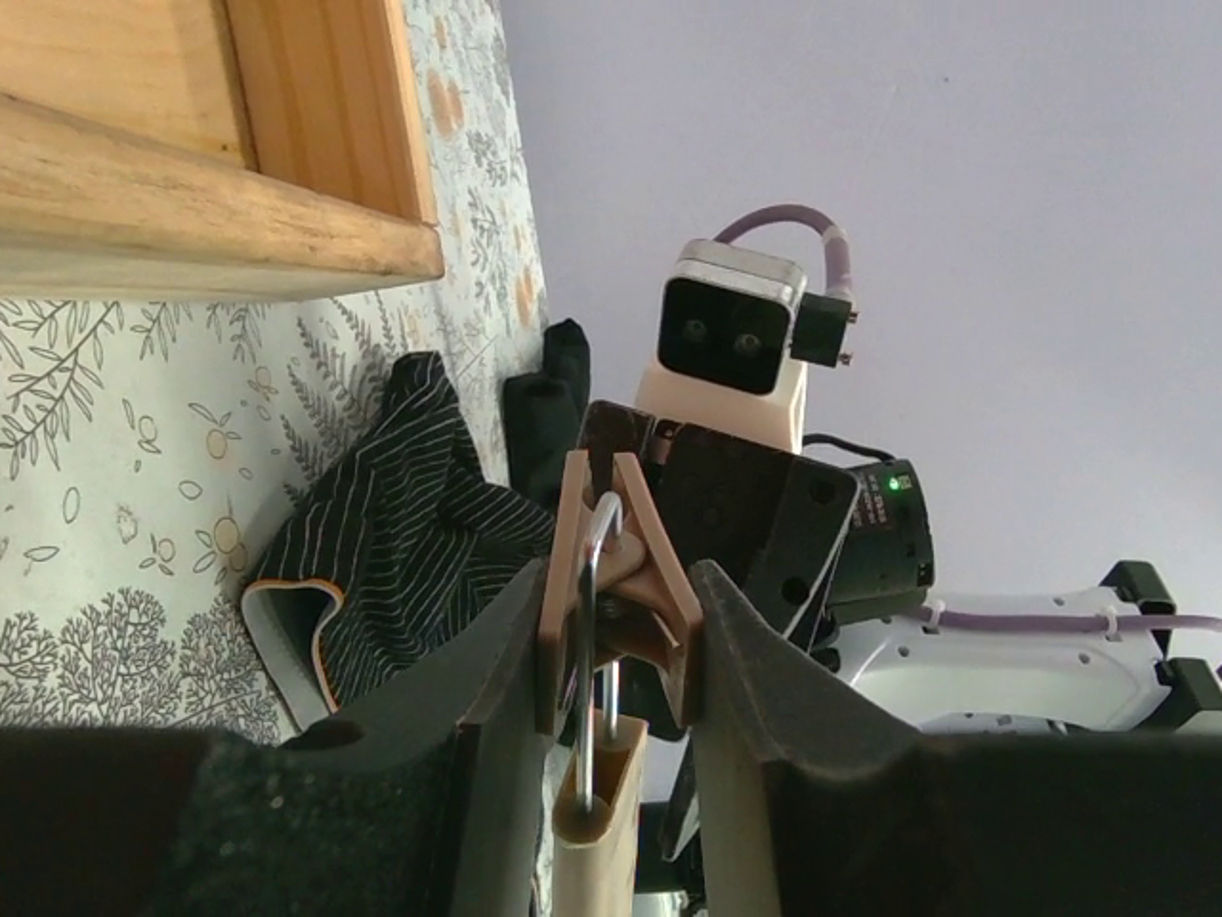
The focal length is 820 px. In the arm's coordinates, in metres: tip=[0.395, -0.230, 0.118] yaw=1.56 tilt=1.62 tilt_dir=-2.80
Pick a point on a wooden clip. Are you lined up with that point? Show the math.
Wooden clip: pixel (652, 625)
Spot straight below the gripper: (55, 639)
Error right in the image ≈ 0.000 m
Error up in the image ≈ -0.015 m
Image right, in the arm's axes = (cos(yaw), sin(yaw)) = (cos(1.56), sin(1.56)) = (0.011, 1.000)
Image up, in the arm's axes = (-sin(yaw), cos(yaw)) = (-1.000, 0.011)
Move = error right × image right + error up × image up = 0.000 × (0.011, 1.000) + (-0.015) × (-1.000, 0.011) = (0.015, 0.000) m
Target = tip + move = (0.395, -0.230) + (0.015, 0.000) = (0.410, -0.230) m
Length of the move = √(0.015² + 0.000²) = 0.015 m
Lined up (within 0.02 m)? 0.015 < 0.02, so yes
